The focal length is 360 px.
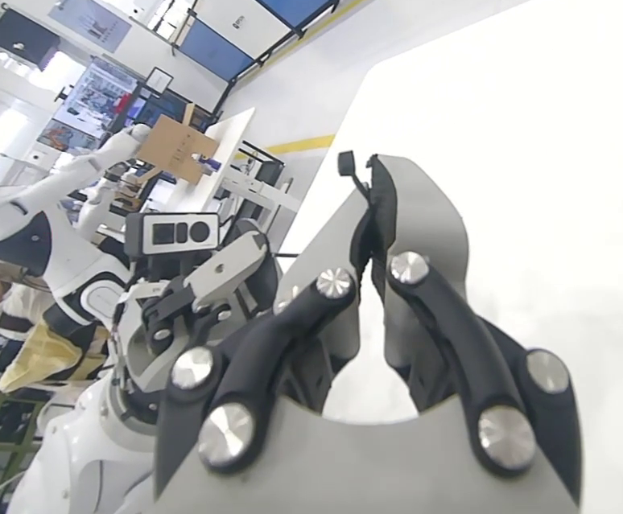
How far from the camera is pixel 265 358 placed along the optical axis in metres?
0.081

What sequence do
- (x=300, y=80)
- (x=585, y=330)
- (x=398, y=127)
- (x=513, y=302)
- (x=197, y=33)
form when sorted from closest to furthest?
(x=585, y=330) < (x=513, y=302) < (x=398, y=127) < (x=300, y=80) < (x=197, y=33)

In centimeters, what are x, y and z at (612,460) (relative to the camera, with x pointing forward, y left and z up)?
(21.6, -18.7, -12.7)

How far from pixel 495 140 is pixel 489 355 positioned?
36.5cm

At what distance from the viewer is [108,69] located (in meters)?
4.598

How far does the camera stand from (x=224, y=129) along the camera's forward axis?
1.938 m

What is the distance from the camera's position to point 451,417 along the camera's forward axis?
6.6 centimetres

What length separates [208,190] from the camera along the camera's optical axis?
1.656m

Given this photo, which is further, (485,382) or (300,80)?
(300,80)

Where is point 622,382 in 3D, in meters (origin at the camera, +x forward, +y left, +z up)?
(0.216, -0.204, -0.084)

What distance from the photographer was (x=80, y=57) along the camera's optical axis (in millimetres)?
4464

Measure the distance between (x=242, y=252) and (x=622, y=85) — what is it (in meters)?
0.346

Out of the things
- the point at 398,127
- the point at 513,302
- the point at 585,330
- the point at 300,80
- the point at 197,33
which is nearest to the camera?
the point at 585,330

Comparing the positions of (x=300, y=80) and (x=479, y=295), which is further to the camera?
(x=300, y=80)

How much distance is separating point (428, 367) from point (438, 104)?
0.478 meters

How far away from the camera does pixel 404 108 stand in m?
0.542

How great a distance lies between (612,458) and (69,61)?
5.779 meters

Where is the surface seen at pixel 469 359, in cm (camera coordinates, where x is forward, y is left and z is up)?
(7.0, -3.1, -2.0)

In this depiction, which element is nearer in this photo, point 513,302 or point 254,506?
point 254,506

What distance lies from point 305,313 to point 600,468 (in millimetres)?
255

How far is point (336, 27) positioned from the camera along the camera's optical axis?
127.74 inches

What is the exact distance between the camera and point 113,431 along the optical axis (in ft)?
1.006

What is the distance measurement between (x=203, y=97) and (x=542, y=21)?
17.920 ft
